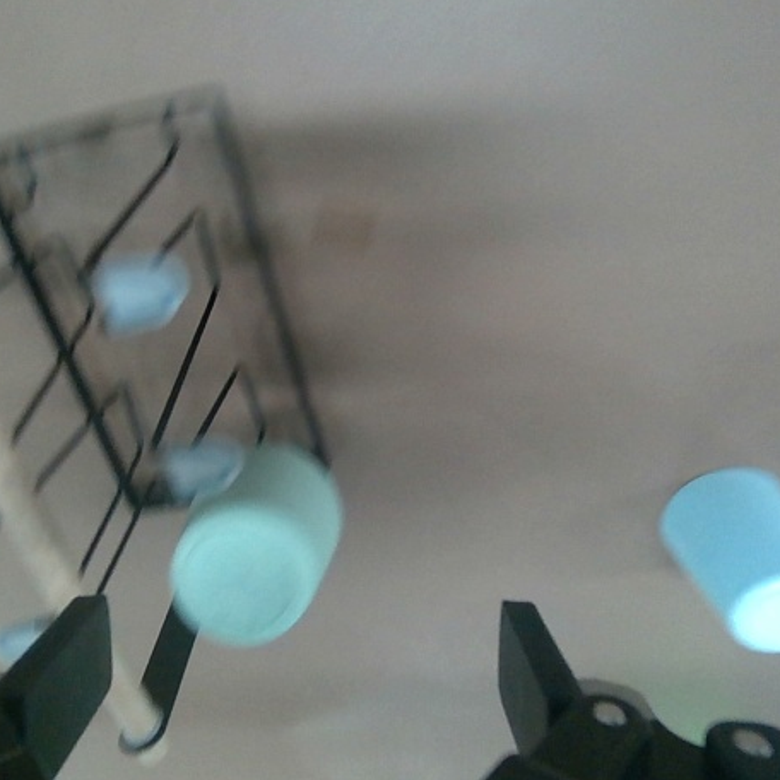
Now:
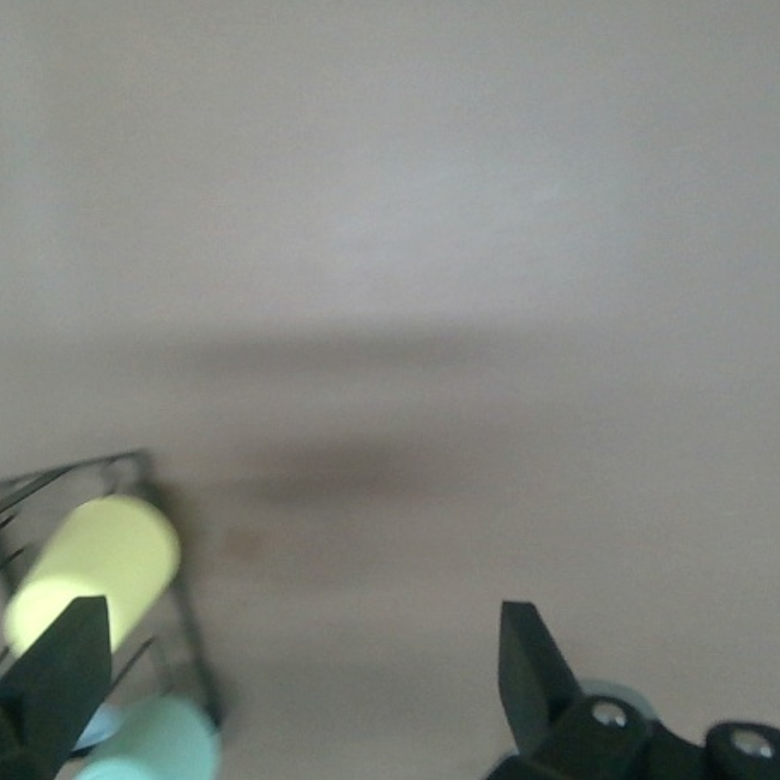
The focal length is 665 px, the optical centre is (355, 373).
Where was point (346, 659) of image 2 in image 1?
[494, 375]
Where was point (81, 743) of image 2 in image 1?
[174, 479]
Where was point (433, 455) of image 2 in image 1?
[649, 65]
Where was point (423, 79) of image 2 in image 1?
out of view
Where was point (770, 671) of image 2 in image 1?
out of view
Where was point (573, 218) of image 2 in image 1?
out of view
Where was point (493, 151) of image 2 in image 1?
out of view
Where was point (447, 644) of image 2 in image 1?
[632, 350]
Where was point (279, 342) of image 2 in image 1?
out of view
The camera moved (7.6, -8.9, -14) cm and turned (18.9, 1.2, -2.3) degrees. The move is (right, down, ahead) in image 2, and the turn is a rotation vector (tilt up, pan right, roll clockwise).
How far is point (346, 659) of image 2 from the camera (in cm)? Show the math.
In image 1: (494, 375)
Lens distortion: small
With the camera's turn undone = (494, 375) rotated by (-18.9, -1.2, 2.3) degrees = (482, 608)
Parallax in x = 482 − 346 = 136 px
Pixels from centre = 482 − 355 = 127 px
Depth = (focal length × move right − pixels from centre × move ahead) / parallax = (665 × 7.6 − 127 × (-14)) / 136 = (5054 − (-1778)) / 136 = 6832 / 136 = 50.2 cm
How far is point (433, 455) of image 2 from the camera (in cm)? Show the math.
In image 1: (649, 65)
Lens distortion: small
With the camera's turn undone = (649, 65) rotated by (-18.9, -1.2, 2.3) degrees = (615, 315)
Parallax in x = 615 − 433 = 182 px
Pixels from centre = 615 − 355 = 260 px
Depth = (focal length × move right − pixels from centre × move ahead) / parallax = (665 × 7.6 − 260 × (-14)) / 182 = (5054 − (-3640)) / 182 = 8694 / 182 = 47.8 cm
